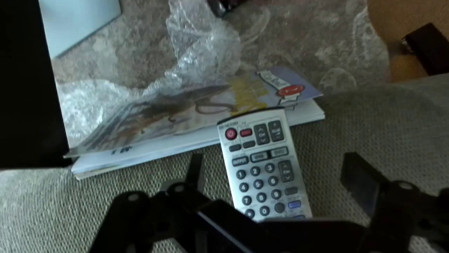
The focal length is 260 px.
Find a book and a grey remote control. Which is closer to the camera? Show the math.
Book: pixel (162, 127), depth: about 24.7 cm
Grey remote control: pixel (257, 147), depth: about 18.2 cm
Compare the depths: 18.2 < 24.7
Closer to the camera: grey remote control
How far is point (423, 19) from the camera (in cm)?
86.0
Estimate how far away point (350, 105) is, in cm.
22.3
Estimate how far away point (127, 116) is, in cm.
29.9
